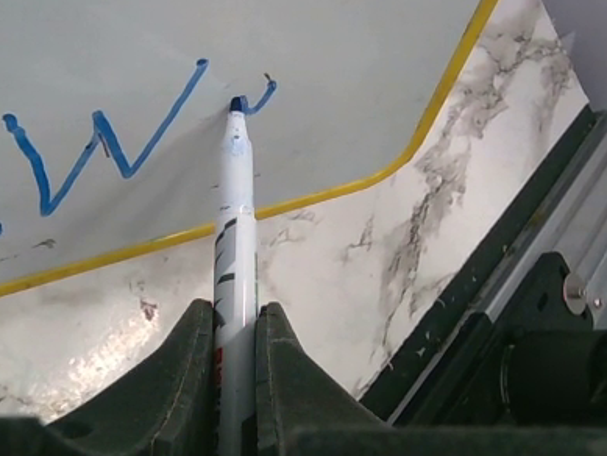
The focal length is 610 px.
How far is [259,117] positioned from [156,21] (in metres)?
0.048

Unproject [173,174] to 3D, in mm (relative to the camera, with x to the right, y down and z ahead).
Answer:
(-37, -15, 172)

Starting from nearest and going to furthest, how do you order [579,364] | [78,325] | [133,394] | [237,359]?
[133,394], [237,359], [78,325], [579,364]

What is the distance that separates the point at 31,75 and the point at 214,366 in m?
0.071

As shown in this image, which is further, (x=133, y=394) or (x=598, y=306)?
(x=598, y=306)

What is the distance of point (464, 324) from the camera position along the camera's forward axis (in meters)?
0.384

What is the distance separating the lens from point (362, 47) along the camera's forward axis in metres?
0.166

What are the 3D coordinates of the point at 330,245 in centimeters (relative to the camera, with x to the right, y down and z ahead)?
(1.3, 0.9, 31.6)

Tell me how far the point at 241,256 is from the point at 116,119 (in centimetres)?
4.6

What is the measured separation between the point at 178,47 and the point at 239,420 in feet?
0.267

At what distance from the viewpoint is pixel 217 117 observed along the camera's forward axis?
161 millimetres

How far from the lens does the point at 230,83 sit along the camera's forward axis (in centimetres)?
15.3

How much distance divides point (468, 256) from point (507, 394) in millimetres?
86

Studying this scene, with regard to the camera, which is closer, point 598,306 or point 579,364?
point 579,364

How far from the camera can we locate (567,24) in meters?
0.555

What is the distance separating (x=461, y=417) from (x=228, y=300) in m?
0.262

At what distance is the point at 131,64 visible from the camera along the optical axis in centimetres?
13.4

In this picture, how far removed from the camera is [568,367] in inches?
13.38

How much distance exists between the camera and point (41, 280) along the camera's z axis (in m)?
0.186

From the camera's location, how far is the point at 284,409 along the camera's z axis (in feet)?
0.275

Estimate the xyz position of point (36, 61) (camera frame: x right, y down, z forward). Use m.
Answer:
(-0.054, -0.034, 0.121)

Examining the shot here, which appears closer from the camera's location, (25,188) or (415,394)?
(25,188)

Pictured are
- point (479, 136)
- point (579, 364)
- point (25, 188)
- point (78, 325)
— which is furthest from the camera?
point (479, 136)
